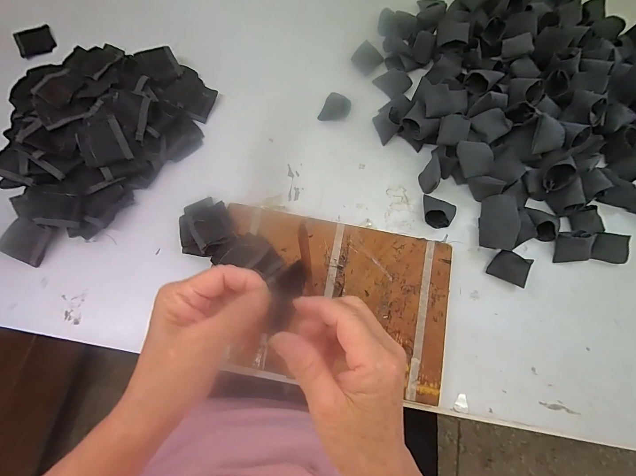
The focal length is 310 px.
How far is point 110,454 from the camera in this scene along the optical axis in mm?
191

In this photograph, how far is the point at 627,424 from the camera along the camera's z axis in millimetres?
333

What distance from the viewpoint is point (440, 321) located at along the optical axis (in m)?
0.344

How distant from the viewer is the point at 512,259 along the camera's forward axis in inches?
13.97

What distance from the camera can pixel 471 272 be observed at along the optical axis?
1.218 ft

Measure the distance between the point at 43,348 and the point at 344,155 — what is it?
92.2 centimetres

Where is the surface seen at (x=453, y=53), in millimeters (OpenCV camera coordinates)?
(189, -258, 430)

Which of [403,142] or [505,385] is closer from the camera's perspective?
[505,385]

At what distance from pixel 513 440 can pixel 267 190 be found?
1.144 m

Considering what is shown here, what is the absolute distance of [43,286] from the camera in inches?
14.13

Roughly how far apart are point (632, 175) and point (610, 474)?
3.716 ft

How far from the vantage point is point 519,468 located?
968mm

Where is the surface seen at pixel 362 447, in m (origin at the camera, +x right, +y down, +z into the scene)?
(0.025, 0.117, 0.173)

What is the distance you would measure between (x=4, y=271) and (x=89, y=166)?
158mm

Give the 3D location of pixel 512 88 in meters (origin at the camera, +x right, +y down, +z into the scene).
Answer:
(0.248, -0.191, 0.393)

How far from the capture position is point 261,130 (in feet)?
1.377

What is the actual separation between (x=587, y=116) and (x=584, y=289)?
0.206 metres

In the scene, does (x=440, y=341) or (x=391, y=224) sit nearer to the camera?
(x=440, y=341)

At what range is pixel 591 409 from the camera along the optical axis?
0.334 meters

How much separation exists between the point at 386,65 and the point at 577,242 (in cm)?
33.8

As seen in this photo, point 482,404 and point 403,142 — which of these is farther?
point 403,142
